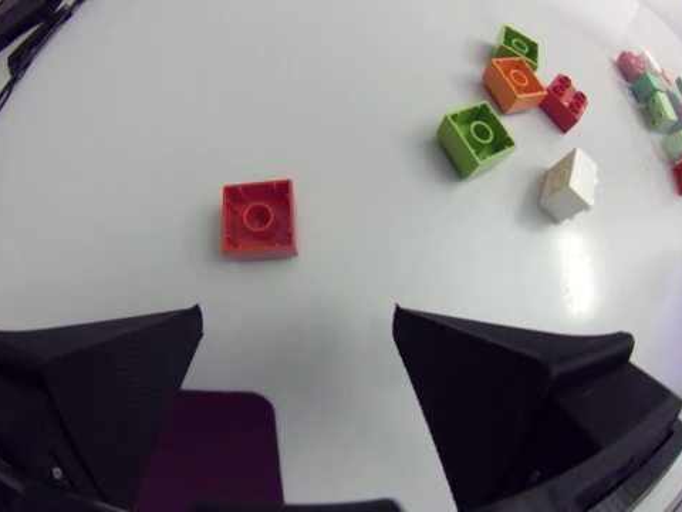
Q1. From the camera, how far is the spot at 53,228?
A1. 14.9cm

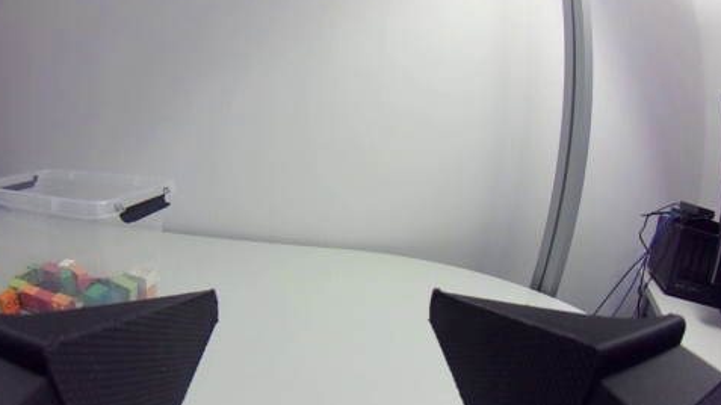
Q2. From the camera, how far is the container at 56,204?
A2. 24.3cm

